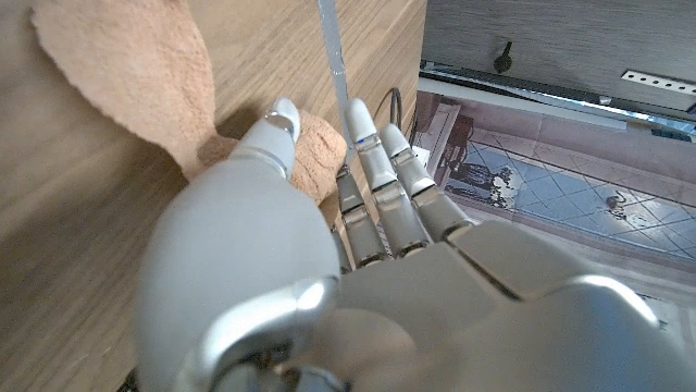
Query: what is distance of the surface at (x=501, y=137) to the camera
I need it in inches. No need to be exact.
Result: 21
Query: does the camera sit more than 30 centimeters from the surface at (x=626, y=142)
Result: yes
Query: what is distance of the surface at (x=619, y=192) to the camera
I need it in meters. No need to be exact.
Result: 0.47
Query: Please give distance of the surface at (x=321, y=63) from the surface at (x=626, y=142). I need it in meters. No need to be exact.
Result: 0.64
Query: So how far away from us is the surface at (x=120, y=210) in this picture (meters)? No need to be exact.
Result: 0.10
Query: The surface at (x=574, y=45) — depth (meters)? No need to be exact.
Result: 1.20
